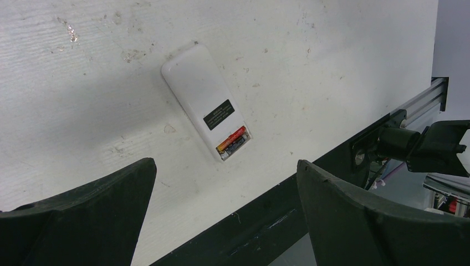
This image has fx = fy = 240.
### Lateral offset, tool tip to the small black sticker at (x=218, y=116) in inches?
0.5 in to the left

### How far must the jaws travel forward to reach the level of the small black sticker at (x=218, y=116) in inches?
~4.1 in

